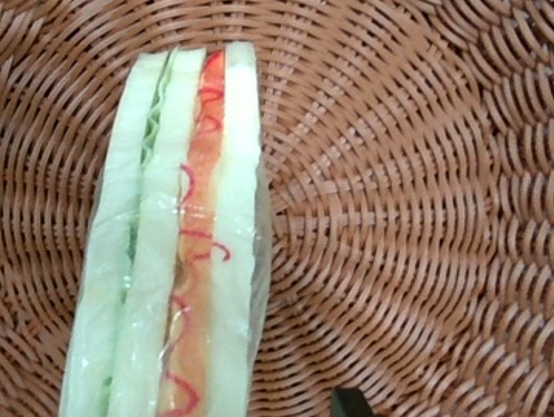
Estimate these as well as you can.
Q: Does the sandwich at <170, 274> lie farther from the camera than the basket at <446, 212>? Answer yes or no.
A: No.
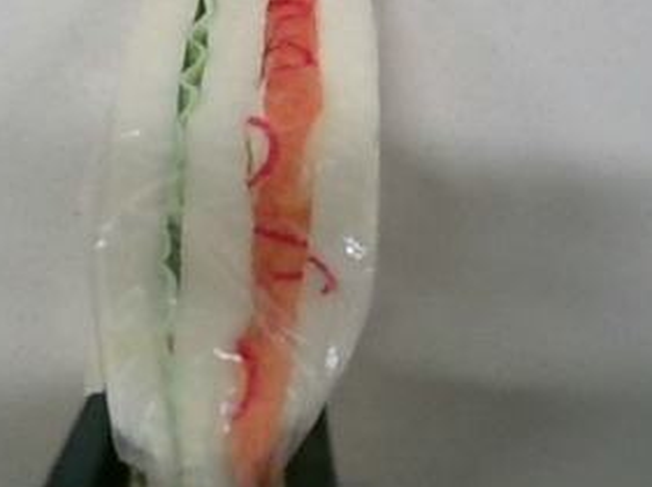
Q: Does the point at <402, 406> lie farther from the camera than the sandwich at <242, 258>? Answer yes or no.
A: Yes.
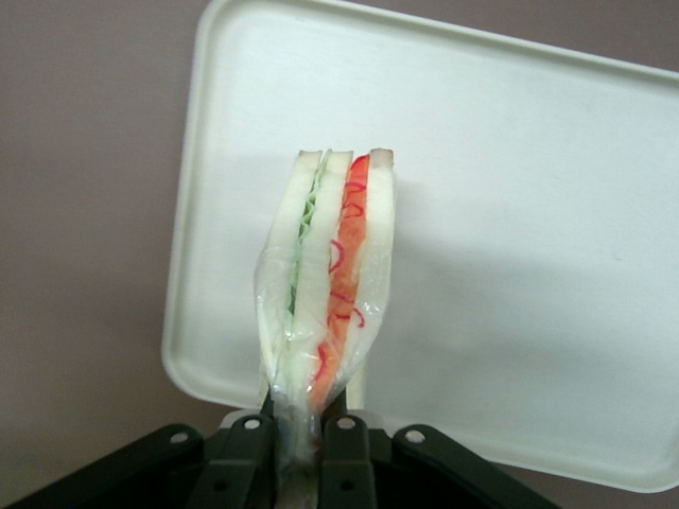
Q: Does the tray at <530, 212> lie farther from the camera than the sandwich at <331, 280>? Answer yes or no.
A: Yes.
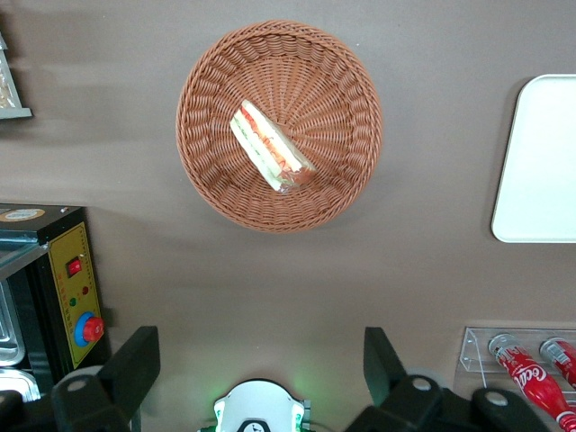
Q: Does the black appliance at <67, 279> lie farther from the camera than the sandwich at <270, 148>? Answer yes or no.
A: Yes.
